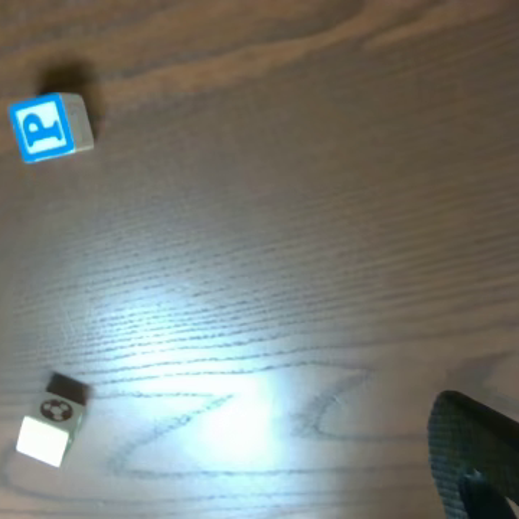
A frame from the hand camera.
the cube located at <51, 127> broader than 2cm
yes
